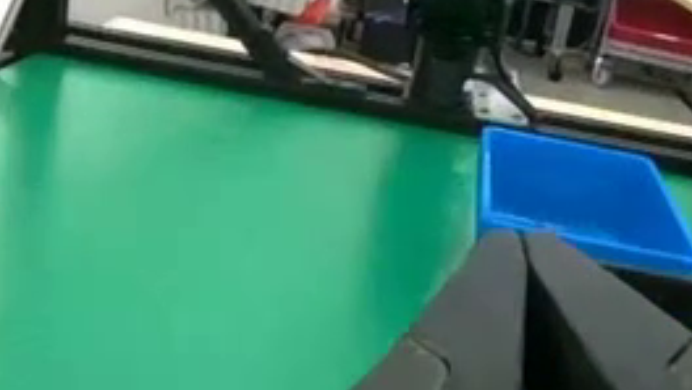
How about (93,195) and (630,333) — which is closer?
(630,333)

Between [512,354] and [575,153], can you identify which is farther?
[575,153]

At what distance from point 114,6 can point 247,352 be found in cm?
336.6

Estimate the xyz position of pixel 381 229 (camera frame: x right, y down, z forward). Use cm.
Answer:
(2.5, 2.1, 56.1)

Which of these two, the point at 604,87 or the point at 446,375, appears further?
the point at 604,87

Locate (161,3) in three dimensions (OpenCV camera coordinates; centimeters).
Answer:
(-75.7, -79.8, 356.5)

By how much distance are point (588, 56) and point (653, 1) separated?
1.427 feet

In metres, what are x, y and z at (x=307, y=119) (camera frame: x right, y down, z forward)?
(-0.031, -0.066, 0.736)

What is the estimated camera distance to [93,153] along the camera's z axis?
60.1 centimetres

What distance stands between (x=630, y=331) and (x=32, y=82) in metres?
0.70

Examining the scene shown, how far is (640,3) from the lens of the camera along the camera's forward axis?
13.708ft

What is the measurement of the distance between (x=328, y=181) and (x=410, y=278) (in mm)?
137

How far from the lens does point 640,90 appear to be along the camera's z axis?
4145mm

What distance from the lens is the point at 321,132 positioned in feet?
2.32

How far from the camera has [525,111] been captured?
767mm

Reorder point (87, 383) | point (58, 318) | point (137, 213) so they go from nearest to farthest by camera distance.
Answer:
point (87, 383) → point (58, 318) → point (137, 213)

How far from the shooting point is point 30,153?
0.58 meters

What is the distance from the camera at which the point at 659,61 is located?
417.3 cm

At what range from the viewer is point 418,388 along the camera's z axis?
0.07 meters

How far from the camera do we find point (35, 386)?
0.37 m

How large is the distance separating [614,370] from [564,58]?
447.2 cm

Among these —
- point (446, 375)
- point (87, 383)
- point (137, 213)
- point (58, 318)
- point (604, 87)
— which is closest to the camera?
point (446, 375)

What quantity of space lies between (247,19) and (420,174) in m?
0.22
